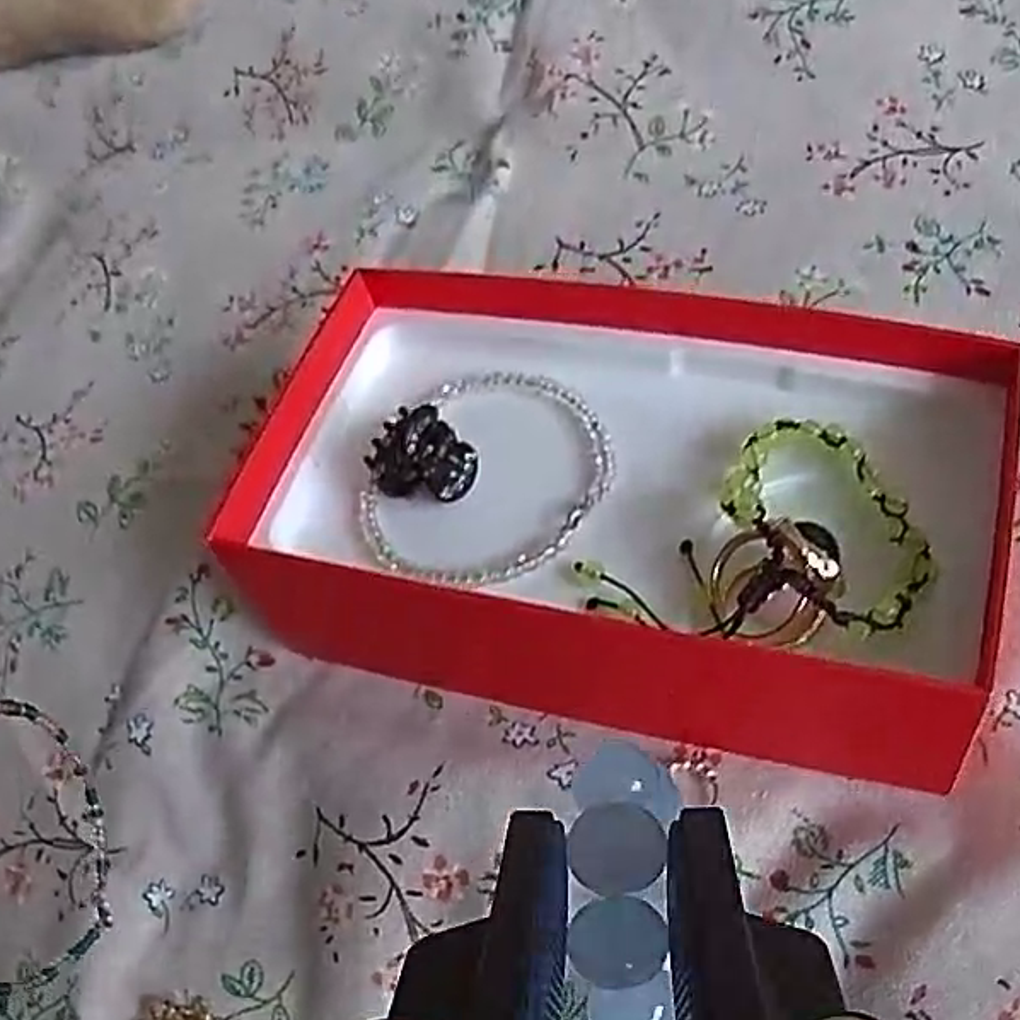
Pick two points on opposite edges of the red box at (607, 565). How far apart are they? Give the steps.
Actual size ≈ 11.0 cm
Opposite edges: (582, 722), (653, 291)
Apparent size = √((653 - 582)² + (722 - 291)²) = 437 px
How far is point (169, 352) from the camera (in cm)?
35.2
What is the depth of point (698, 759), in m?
0.250
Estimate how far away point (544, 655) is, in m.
0.232
